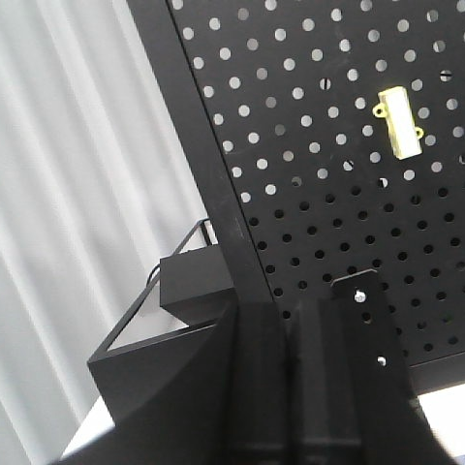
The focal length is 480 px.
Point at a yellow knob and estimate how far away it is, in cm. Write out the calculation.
Location: (400, 121)
Edge pixels: (384, 89), (411, 156)
Span in pixels = sqrt((411 - 384)^2 + (156 - 89)^2) = 72 px
Actual span ≈ 3.8 cm
Distance = focal length * actual span / span in pixels = 480 * 3.8 / 72 = 25.3 cm
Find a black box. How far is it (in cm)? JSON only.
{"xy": [193, 281], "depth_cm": 35.0}
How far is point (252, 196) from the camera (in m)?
0.28
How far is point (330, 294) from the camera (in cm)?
29.7
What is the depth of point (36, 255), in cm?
105.4
